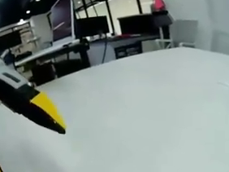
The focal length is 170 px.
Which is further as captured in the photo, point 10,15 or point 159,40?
point 10,15

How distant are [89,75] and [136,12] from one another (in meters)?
3.13

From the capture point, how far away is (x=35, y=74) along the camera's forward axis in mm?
2965

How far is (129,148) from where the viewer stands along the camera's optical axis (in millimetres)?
195

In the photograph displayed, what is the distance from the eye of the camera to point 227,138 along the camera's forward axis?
0.19 meters

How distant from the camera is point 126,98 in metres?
0.34

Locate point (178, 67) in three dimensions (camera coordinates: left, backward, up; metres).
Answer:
(-0.206, -0.534, 0.071)

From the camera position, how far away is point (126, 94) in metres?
0.35

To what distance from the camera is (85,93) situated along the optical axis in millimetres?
391

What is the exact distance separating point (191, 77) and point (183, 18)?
6.279ft

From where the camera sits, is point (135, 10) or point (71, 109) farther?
point (135, 10)

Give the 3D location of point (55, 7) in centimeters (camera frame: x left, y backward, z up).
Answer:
(27.6, -80.3, 43.4)

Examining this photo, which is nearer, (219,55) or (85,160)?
(85,160)

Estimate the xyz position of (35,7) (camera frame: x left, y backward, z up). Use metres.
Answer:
(1.917, -3.950, 2.248)

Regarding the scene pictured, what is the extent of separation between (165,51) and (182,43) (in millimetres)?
1447

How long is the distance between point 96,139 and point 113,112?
0.248ft

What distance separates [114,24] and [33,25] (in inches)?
86.63

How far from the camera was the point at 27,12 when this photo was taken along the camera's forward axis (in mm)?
3979

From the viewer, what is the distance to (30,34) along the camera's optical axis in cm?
405.0

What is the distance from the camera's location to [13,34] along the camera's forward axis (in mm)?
2698

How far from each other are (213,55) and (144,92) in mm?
617

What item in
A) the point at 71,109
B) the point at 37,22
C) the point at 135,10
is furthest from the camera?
the point at 37,22

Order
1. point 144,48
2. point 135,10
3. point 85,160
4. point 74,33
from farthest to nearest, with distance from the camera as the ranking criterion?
1. point 135,10
2. point 144,48
3. point 74,33
4. point 85,160
